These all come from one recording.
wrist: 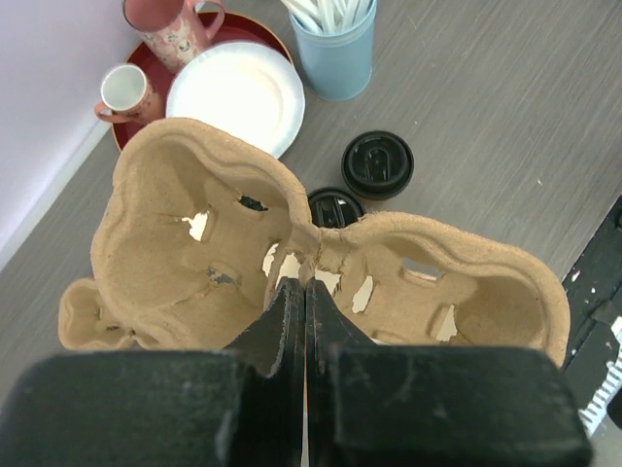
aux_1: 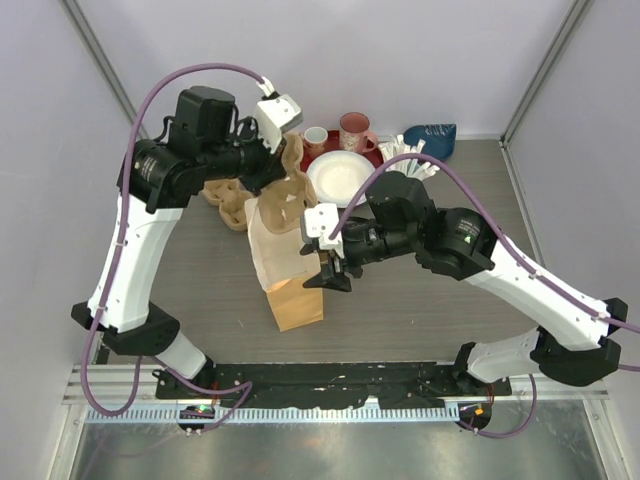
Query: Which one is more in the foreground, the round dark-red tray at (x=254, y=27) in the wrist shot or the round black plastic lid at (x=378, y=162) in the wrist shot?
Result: The round black plastic lid
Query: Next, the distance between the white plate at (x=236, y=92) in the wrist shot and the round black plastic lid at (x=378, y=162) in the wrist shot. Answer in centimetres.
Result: 27.0cm
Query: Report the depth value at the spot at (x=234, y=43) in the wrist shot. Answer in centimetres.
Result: 57.0cm
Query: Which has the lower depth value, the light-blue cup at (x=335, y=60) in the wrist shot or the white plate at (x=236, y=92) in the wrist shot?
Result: The light-blue cup
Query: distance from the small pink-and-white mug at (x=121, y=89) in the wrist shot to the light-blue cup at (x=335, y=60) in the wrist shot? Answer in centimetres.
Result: 30.9cm
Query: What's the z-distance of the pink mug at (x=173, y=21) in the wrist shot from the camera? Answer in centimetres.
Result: 50.0cm
